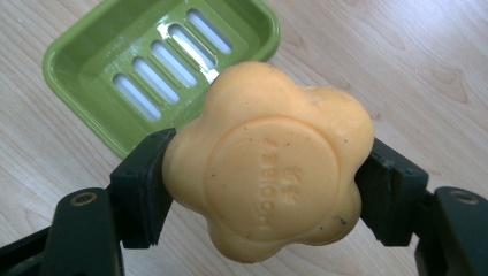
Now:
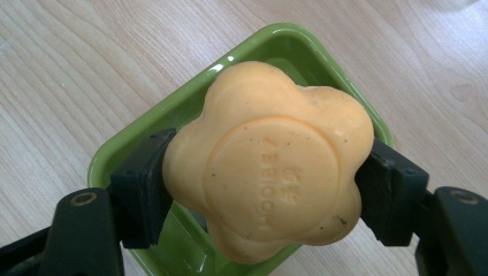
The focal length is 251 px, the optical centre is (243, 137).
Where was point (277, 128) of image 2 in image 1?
moved
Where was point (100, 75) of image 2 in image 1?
[51, 11]
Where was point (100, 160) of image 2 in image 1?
[51, 55]
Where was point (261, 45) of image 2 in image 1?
out of view
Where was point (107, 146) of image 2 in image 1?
[56, 44]
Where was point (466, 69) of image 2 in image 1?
out of view
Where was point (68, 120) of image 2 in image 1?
[28, 49]
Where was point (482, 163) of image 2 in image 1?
[373, 53]
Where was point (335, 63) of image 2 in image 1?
out of view
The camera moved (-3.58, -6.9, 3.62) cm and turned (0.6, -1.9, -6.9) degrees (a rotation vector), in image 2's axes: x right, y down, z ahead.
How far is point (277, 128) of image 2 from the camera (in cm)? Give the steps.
In image 1: it moved, so can't triangulate
Estimated depth ≈ 5.9 cm
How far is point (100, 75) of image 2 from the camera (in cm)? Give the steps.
In image 1: (51, 11)
Lens distortion: small
Corrected for the turn = (51, 11) rotated by (-0.6, 1.9, 6.9) degrees = (81, -4)
Shift in y = -4 - 75 = -79 px
Pixels from centre = -4 - 137 = -141 px
Depth = (focal length · move down - pixels from centre · move ahead) / shift = (251 · (-6.9) - (-141) · 3.62) / (-79) = (-1731.9 - (-510.42)) / (-79) = -1221.48 / (-79) = 15.5 cm
